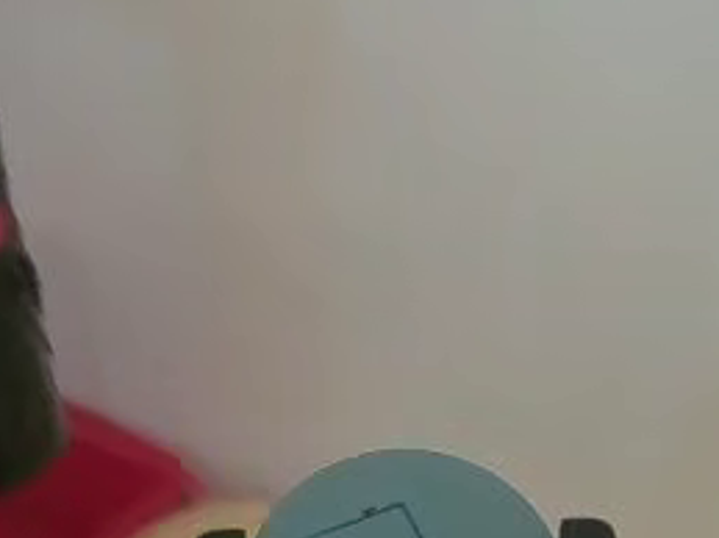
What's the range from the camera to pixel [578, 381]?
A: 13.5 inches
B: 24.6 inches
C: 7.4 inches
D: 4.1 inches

A: 13.5 inches

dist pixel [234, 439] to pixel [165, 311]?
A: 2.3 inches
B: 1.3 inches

A: 2.3 inches

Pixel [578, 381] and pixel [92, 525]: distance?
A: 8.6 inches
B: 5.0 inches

A: 8.6 inches

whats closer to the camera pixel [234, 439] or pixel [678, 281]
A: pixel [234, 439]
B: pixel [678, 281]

B: pixel [678, 281]

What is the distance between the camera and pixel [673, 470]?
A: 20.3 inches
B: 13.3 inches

B: 13.3 inches

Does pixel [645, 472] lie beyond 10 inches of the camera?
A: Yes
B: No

A: Yes

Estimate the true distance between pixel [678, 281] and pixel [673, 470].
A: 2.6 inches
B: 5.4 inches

A: 2.6 inches

